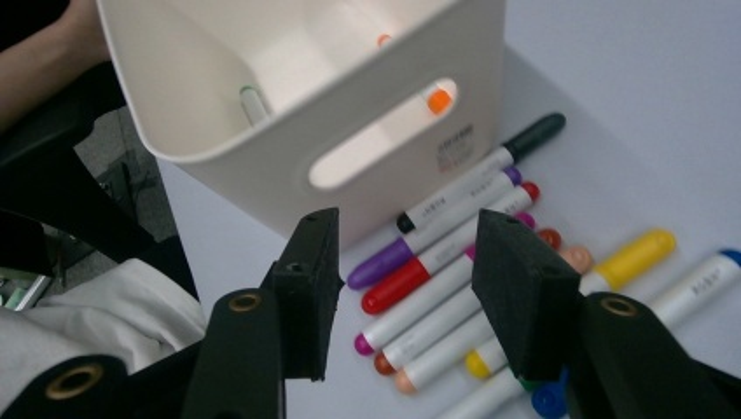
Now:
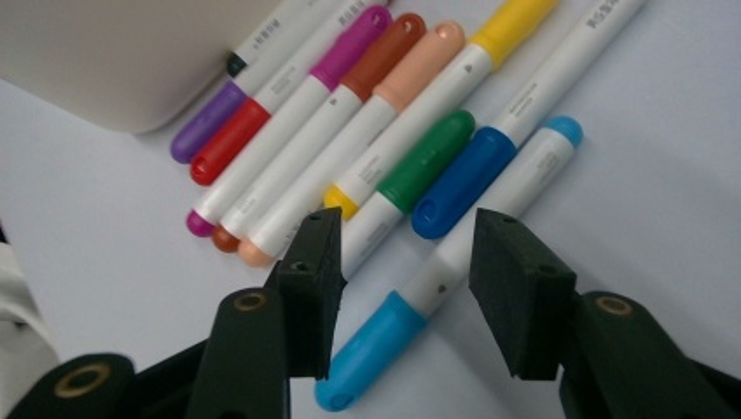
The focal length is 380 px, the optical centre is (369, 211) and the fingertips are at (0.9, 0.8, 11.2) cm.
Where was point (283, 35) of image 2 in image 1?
[447, 213]
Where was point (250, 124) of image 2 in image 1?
[413, 279]
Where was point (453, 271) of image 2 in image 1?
out of view
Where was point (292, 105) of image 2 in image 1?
[448, 274]
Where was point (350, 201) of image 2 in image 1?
[486, 367]
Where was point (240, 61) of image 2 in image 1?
[409, 222]
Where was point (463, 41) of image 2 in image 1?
[590, 266]
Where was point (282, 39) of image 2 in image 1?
[446, 215]
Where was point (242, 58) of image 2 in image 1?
[411, 220]
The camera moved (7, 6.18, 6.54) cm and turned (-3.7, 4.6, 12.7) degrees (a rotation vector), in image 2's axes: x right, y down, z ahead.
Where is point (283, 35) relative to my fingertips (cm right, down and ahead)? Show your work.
Same point in image 1: (447, 213)
Lens distortion: small
With the camera's turn undone = (447, 213) rotated by (3.7, -4.6, -12.7) degrees = (412, 175)
Shift in y = 175 - 35 = 140 px
Pixels from centre = 175 - 211 = -36 px
Depth = (focal length * move down - pixels from centre * move ahead) / shift = (380 * 6.18 - (-36) * 6.54) / 140 = (2348.4 - (-235.44)) / 140 = 2583.84 / 140 = 18.5 cm
Right of the camera = (x - centre x) * depth / focal length = (283 - 369) * 18.5 / 380 = -4.2 cm
Down from the camera = (y - centre y) * depth / focal length = (35 - 211) * 18.5 / 380 = -8.6 cm
From the fingertips = (right, down, depth) - fingertips = (-4.2, -8.6, 18.5) - (0.9, 0.8, 11.2) = (-5.1, -9.4, 7.3) cm
Between the fingers? no
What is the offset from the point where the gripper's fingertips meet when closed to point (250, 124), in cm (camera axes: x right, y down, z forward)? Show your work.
Same point in image 1: (413, 279)
Lens distortion: small
With the camera's turn undone = (413, 279) rotated by (3.7, -4.6, -12.7) degrees = (393, 246)
Shift in x = 393 - 250 = 143 px
Pixels from centre = 393 - 369 = 24 px
Depth = (focal length * move right - pixels from centre * move ahead) / shift = (380 * 7 - 24 * 6.54) / 143 = (2660 - 156.96) / 143 = 2503.04 / 143 = 17.5 cm
Right of the camera = (x - centre x) * depth / focal length = (250 - 369) * 17.5 / 380 = -5.5 cm
Down from the camera = (y - centre y) * depth / focal length = (124 - 211) * 17.5 / 380 = -4.0 cm
From the fingertips = (right, down, depth) - fingertips = (-5.5, -4.0, 17.5) - (0.9, 0.8, 11.2) = (-6.4, -4.8, 6.3) cm
Between the fingers? no
